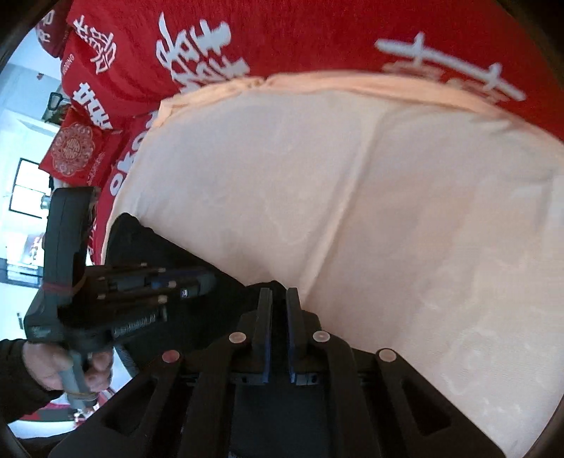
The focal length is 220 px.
depth from camera for pixel 392,273
Answer in metres.
Approximately 0.143 m
Tell me whether pixel 110,238 is closer to the camera than pixel 237,357.
Nope
Taking depth into account, what's the distance between pixel 459,203 and pixel 118,202? Answer in metres.
Approximately 0.538 m
If I'm looking through this camera, how far away is pixel 236,343? Answer in metres.
Approximately 0.075 m
is pixel 285,96 further away than 0.36 m from cam
Nope
How far away does pixel 459,203 sit from the point where this was shot? Answer in metres.
Approximately 0.133 m
How far is pixel 118,202 from where the picture was taken? Answer in metres.
Approximately 0.359 m
In three-dimensional space, how far apart are pixel 110,238 and pixel 392,273? Answer in metres.
Approximately 0.391 m
